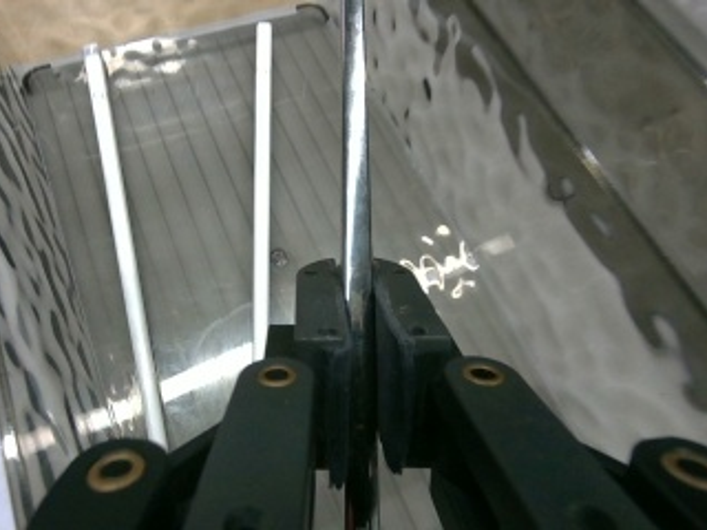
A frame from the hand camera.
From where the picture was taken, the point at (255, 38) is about 23 centimeters away.
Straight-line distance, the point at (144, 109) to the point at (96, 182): 4 centimeters.
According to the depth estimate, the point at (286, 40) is 23 centimeters from the camera.
